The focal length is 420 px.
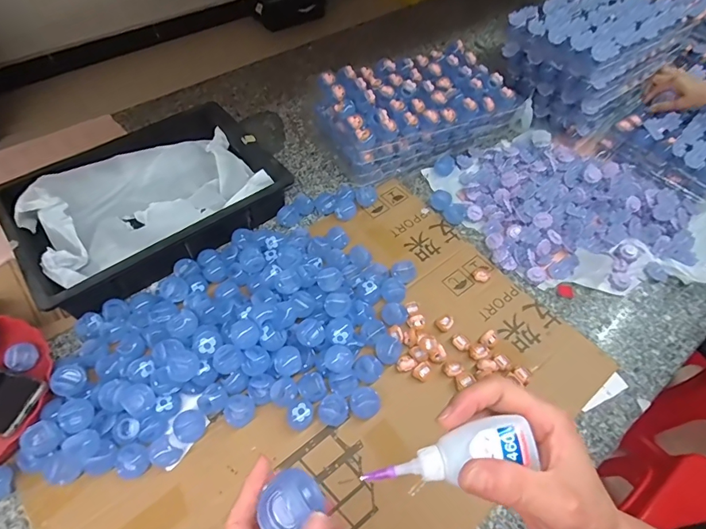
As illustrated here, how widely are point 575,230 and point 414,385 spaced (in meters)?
0.441

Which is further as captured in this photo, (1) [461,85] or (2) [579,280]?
(1) [461,85]

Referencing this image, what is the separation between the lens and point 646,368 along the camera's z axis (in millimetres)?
663

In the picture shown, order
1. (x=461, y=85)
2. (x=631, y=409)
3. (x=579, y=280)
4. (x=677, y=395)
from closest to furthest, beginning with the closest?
(x=631, y=409)
(x=579, y=280)
(x=461, y=85)
(x=677, y=395)

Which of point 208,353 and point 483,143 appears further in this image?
point 483,143

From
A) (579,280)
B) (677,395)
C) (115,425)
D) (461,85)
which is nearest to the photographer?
(115,425)

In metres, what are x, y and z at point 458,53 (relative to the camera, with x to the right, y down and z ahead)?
(0.237, -0.474, 0.940)

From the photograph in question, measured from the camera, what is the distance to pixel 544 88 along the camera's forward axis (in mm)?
942

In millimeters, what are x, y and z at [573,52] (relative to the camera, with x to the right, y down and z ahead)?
(443, -427, 844)

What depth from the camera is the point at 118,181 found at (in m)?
0.812

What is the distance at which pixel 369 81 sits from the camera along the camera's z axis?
888 mm

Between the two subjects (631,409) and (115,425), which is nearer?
(115,425)

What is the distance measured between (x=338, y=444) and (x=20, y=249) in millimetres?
586

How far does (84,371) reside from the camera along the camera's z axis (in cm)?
59.9

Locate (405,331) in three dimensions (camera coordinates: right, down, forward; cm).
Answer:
(8.4, 10.8, 66.8)

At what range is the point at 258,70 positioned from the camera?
115.2cm

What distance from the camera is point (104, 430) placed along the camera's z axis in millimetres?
559

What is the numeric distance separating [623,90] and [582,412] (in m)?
0.732

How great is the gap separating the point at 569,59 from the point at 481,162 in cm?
26.0

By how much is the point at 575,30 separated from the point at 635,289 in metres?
0.546

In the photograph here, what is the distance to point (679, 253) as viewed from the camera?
30.22 inches

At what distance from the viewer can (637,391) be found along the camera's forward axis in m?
0.641

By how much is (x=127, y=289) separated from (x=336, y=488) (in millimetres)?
462
